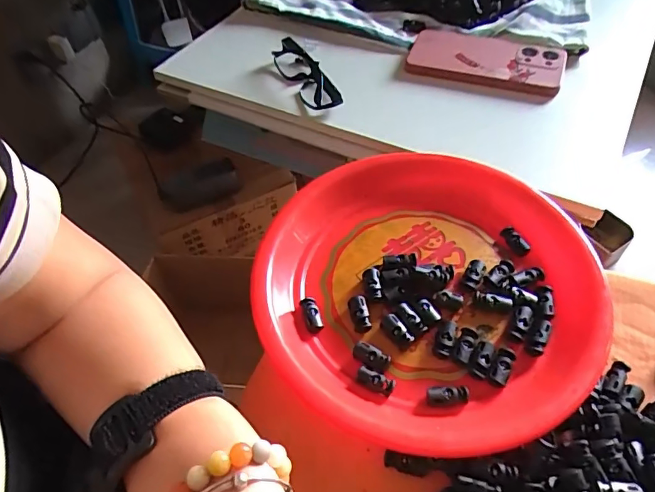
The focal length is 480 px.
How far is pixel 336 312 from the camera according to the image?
0.37 m

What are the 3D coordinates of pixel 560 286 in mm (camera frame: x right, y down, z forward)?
(180, 31, 368)

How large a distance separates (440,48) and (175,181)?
61.3 centimetres

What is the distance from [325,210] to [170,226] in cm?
53.8

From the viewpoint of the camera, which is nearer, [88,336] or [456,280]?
[88,336]

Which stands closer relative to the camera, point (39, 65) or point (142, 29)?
point (39, 65)

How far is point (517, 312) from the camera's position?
357 millimetres

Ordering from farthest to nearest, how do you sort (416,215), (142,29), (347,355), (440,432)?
(142,29) > (416,215) > (347,355) > (440,432)

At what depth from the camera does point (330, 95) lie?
1.623 feet

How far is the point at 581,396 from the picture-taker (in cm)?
30.2

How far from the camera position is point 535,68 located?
20.82 inches

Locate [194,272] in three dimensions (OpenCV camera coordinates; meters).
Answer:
(-0.255, 0.051, 0.910)

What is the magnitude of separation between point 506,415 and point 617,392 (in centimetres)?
8.1

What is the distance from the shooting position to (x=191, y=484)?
20.5cm

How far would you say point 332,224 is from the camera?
1.392 ft

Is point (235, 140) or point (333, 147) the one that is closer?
point (333, 147)

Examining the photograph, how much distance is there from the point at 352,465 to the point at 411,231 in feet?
0.65

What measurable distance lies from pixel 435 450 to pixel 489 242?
189 millimetres

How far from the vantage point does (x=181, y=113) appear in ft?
3.10

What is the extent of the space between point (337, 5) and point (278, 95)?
208 millimetres

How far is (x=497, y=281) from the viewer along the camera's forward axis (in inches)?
14.67

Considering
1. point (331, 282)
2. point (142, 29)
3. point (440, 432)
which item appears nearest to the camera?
point (440, 432)

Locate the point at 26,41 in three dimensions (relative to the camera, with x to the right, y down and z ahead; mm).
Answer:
(-744, -505, 1177)
